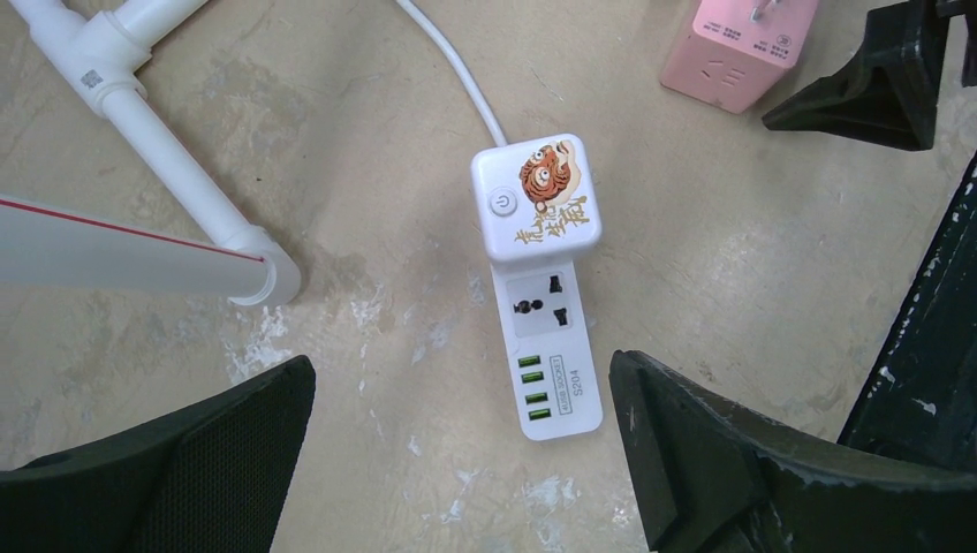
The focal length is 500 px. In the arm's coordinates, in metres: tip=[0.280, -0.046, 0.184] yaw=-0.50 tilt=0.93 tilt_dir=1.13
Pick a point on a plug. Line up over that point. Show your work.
Plug: pixel (741, 37)
Going straight down, the gripper lands at: (500, 342)
Offset right in the picture: about 0.133 m
Offset up in the picture: about 0.166 m
Picture right, in the arm's axes = (cos(yaw), sin(yaw)) = (cos(-0.50), sin(-0.50)) = (0.878, -0.479)
Picture up, in the arm's axes = (-sin(yaw), cos(yaw)) = (0.479, 0.878)
Move = offset right * picture right + offset up * picture up = 0.133 * (0.878, -0.479) + 0.166 * (0.479, 0.878) = (0.196, 0.082) m
Goal = tip + move = (0.280, -0.046) + (0.196, 0.082) = (0.476, 0.036) m
Length of the move = sqrt(0.196^2 + 0.082^2) = 0.212 m
Already lined up (within 0.02 m)? 0.212 >= 0.02, so no
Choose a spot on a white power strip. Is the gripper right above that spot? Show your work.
White power strip: pixel (530, 175)
Going straight down, the gripper lands at: (500, 342)
Offset right in the picture: about 0.018 m
Offset up in the picture: about 0.082 m
Picture right, in the arm's axes = (cos(yaw), sin(yaw)) = (cos(-0.50), sin(-0.50)) = (0.878, -0.479)
Picture up, in the arm's axes = (-sin(yaw), cos(yaw)) = (0.479, 0.878)
Move = offset right * picture right + offset up * picture up = 0.018 * (0.878, -0.479) + 0.082 * (0.479, 0.878) = (0.055, 0.063) m
Goal = tip + move = (0.280, -0.046) + (0.055, 0.063) = (0.335, 0.017) m
Length of the move = sqrt(0.055^2 + 0.063^2) = 0.084 m
Lined up (within 0.02 m)? 0.084 >= 0.02, so no
